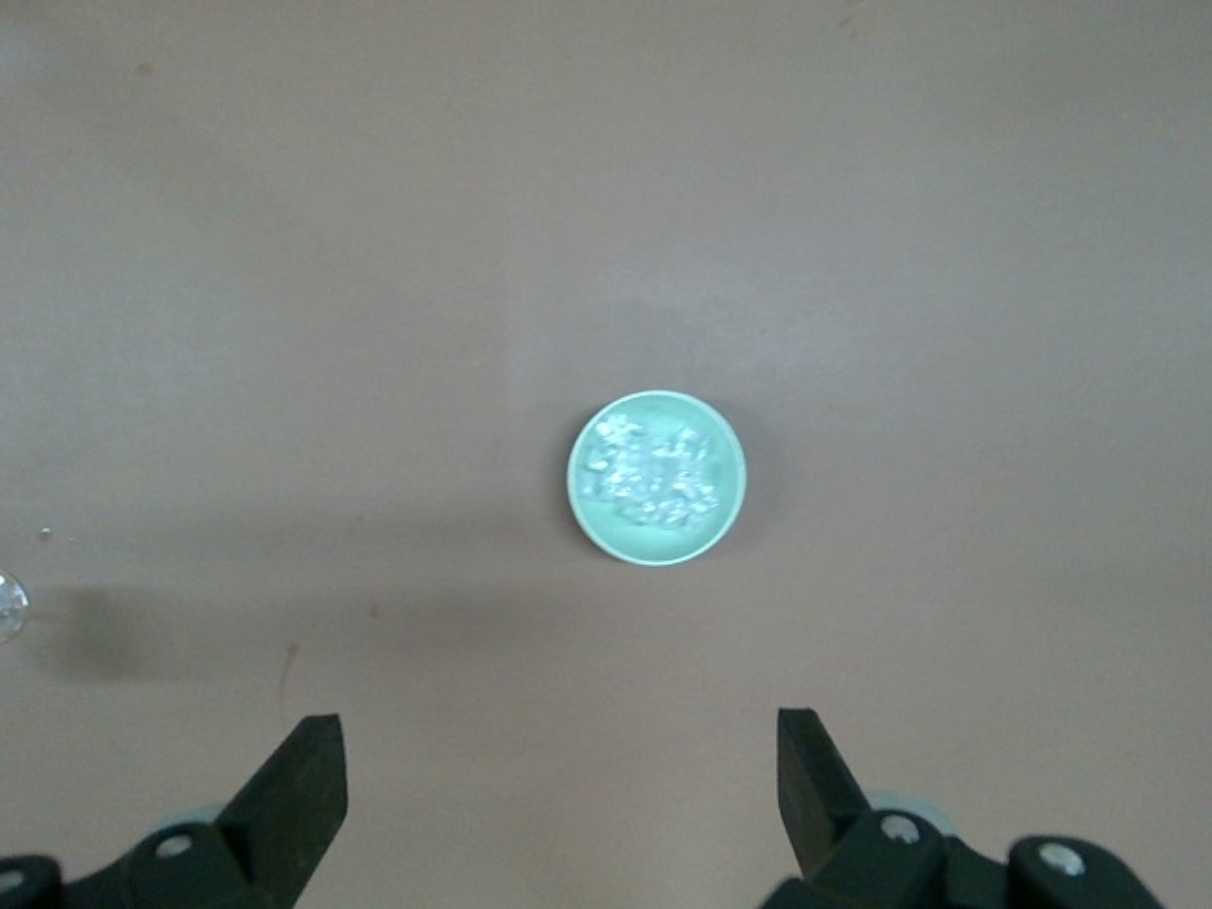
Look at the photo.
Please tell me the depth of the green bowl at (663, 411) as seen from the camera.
about 59 cm
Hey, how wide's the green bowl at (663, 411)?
about 14 cm
